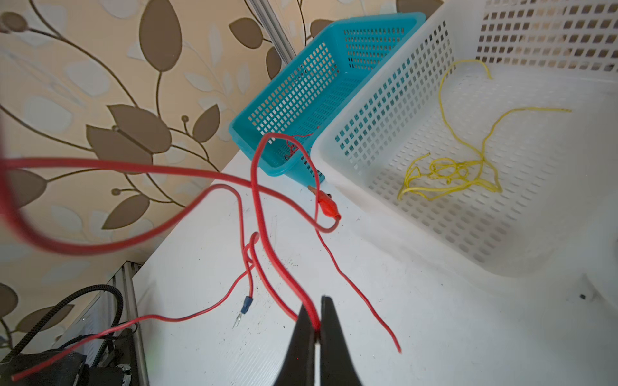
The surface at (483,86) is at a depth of 0.34 m.
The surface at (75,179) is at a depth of 0.47 m.
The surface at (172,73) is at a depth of 0.53 m.
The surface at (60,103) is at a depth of 0.42 m.
